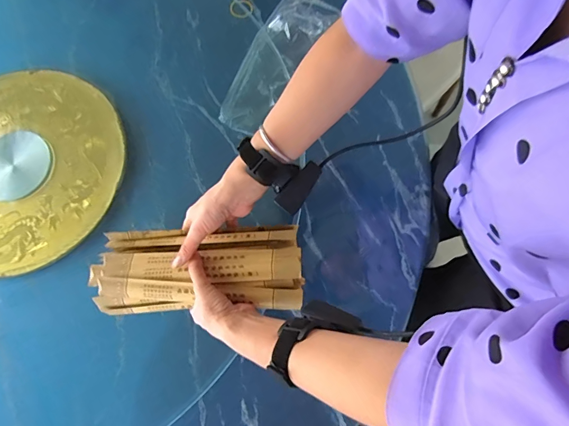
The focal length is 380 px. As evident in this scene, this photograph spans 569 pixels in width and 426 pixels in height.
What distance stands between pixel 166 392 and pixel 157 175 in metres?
0.34

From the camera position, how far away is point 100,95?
0.67 meters

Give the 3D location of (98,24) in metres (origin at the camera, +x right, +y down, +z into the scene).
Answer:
(-0.362, -0.370, 0.747)

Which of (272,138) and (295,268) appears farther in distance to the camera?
(295,268)

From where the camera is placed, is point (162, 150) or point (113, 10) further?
point (113, 10)

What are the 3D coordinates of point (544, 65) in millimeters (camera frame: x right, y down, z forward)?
(145, -82, 200)

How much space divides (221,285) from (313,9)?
51.8 centimetres

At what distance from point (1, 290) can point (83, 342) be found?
14.6 cm

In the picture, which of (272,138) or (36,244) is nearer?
(272,138)

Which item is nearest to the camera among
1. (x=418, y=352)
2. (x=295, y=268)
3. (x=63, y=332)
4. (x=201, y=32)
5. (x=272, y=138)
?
(x=418, y=352)

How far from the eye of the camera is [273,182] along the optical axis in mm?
462

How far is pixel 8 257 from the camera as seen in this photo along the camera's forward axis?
0.62 m

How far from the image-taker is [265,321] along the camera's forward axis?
0.42 meters

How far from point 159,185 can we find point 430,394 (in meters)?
0.52

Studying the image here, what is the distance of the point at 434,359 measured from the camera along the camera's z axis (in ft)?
0.93

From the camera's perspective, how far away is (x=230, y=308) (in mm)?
452

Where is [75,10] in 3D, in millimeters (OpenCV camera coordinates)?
(-413, -402, 759)

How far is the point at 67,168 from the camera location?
65.1cm

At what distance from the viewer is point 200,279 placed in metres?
0.48

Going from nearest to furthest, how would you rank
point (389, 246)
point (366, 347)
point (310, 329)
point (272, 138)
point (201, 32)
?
point (366, 347) < point (310, 329) < point (272, 138) < point (201, 32) < point (389, 246)

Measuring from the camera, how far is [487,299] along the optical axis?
521 millimetres

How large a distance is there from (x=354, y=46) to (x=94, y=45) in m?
0.57

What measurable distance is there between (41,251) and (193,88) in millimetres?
364
